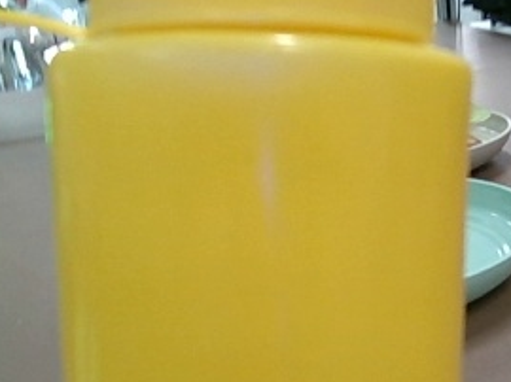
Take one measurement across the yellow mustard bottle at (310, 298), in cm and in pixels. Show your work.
Physical span ≈ 4.4 cm
Opposite edges: (61, 298), (460, 298)
Span in the image = 460 − 61 = 399 px
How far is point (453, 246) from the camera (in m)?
0.081
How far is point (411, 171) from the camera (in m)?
0.074
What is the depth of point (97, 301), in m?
0.075
